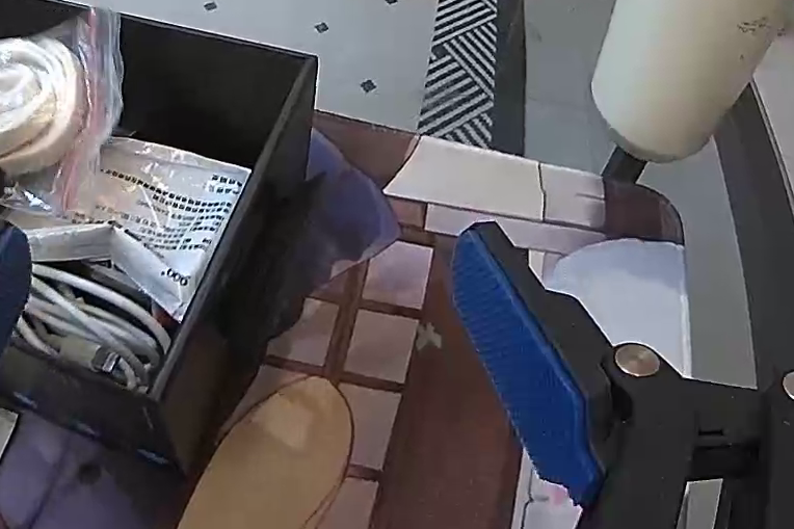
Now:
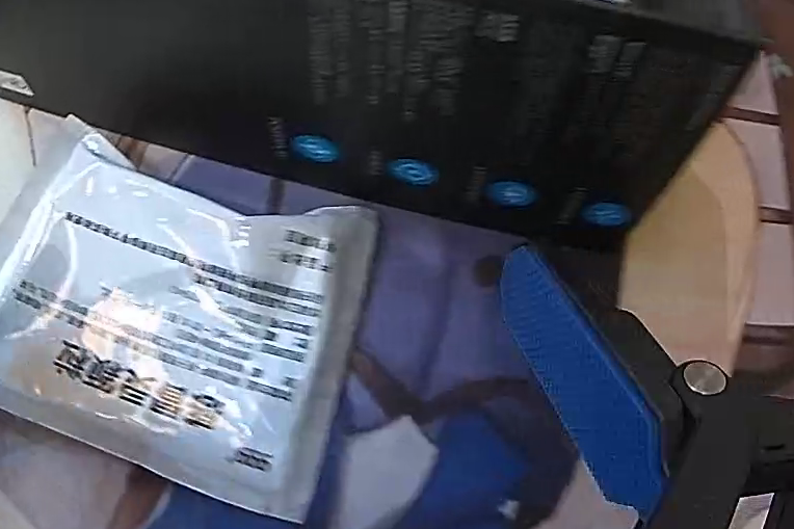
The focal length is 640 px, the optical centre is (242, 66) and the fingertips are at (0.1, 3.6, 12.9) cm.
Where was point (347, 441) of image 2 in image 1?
out of view
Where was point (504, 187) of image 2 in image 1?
[81, 424]
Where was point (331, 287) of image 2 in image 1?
out of view
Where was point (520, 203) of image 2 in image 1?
[95, 434]
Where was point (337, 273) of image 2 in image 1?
out of view
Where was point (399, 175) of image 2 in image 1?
[20, 399]
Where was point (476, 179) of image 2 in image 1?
[62, 414]
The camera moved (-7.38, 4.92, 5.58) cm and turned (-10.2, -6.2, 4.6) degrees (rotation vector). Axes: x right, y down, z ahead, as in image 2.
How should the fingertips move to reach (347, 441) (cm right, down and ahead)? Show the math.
In image 1: out of view, so can't triangulate
Depth by eye ~ 11.0 cm
Right of the camera ~ 2.1 cm
Down from the camera ~ 7.4 cm
Offset = (right, down, depth) - fingertips = (2.1, 7.4, 11.0) - (0.1, 3.6, 12.9) = (2.0, 3.8, -1.9) cm
Is that point where the fingertips would close? no
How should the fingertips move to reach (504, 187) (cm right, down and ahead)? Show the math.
In image 1: (81, 424)
Lens distortion: too large to triangulate
Depth by eye ~ 11.9 cm
Right of the camera ~ 5.2 cm
Down from the camera ~ 2.4 cm
Offset = (right, down, depth) - fingertips = (5.2, 2.4, 11.9) - (0.1, 3.6, 12.9) = (5.1, -1.2, -1.0) cm
Is that point where the fingertips would close? no
